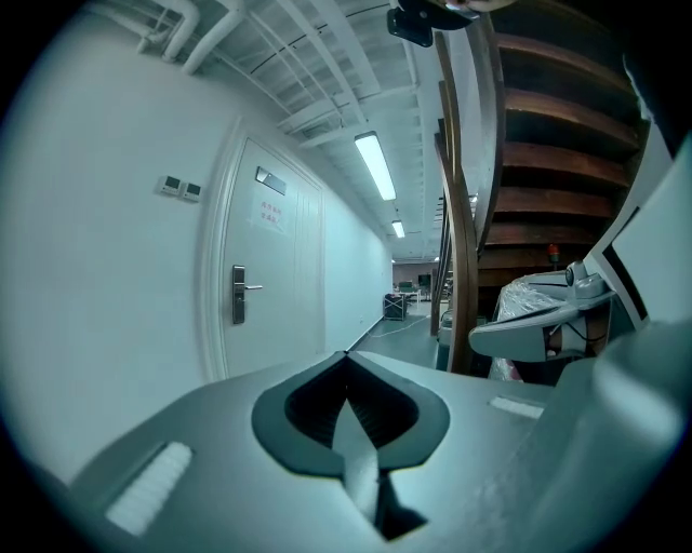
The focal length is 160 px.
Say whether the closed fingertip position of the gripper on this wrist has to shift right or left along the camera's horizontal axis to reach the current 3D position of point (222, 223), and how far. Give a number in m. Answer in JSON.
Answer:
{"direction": "left", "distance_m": 0.653}

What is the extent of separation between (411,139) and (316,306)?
1.948 meters

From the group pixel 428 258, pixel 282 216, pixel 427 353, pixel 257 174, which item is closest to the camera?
pixel 257 174

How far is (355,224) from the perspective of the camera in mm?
2388

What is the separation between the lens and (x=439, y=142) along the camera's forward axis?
1021 mm

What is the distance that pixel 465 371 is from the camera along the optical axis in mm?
884

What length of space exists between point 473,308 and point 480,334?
108.0cm

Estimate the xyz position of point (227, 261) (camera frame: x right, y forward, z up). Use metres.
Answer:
(-0.632, 0.759, 0.061)

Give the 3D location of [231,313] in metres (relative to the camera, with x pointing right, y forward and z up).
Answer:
(-0.621, 0.771, -0.220)

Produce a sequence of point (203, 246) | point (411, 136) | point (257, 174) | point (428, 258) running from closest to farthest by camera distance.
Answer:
point (203, 246) → point (257, 174) → point (411, 136) → point (428, 258)

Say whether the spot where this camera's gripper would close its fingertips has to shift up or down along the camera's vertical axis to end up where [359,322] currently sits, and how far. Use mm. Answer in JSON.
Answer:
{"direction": "down", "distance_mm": 708}

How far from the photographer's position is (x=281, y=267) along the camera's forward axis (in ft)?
3.666

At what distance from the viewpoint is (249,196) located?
857 millimetres

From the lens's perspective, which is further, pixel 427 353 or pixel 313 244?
pixel 427 353

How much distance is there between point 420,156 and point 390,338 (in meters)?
2.725

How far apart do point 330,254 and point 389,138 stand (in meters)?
1.384

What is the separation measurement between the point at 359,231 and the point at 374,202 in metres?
0.738

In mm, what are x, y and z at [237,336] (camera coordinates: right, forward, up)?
(-612, 787, -355)

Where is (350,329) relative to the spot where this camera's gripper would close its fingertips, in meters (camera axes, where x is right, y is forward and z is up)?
(0.054, 2.049, -0.721)

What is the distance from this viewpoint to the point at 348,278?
2132mm

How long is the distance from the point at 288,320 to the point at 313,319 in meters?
0.310

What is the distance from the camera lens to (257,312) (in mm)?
926

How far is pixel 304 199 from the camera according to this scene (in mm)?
1332

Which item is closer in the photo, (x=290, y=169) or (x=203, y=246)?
(x=203, y=246)

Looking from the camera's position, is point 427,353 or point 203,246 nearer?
point 203,246

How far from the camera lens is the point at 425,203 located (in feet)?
7.715

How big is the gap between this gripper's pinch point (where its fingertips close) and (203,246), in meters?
0.881
